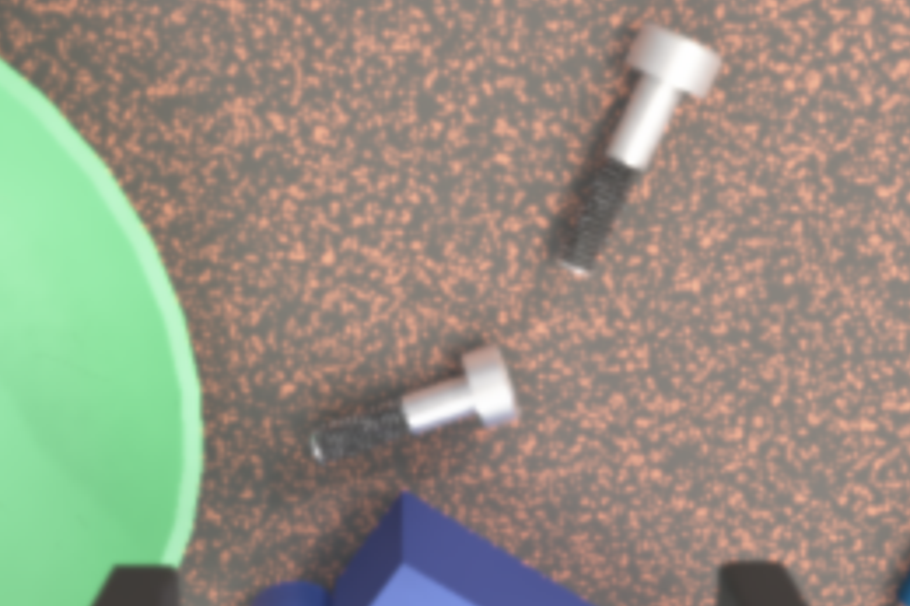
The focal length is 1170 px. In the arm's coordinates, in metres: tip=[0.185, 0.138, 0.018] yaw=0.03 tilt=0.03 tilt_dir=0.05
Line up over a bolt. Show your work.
Bolt: pixel (425, 408)
Where the gripper would land: (430, 370)
Gap right in the picture ≈ -0.001 m
Gap up in the picture ≈ -0.004 m
Picture right, in the arm's axes = (cos(yaw), sin(yaw)) = (cos(0.03), sin(0.03)) = (1.000, 0.030)
Picture up, in the arm's axes = (-sin(yaw), cos(yaw)) = (-0.030, 1.000)
Move = gap right × picture right + gap up × picture up = -0.001 × (1.000, 0.030) + (-0.004) × (-0.030, 1.000) = (-0.001, -0.004) m
Goal = tip + move = (0.185, 0.138) + (-0.001, -0.004) = (0.184, 0.134) m
Distance to move = √((-0.001)² + (-0.004)²) = 0.004 m
Lined up before moving (within 0.02 m)? 0.004 < 0.02, so yes
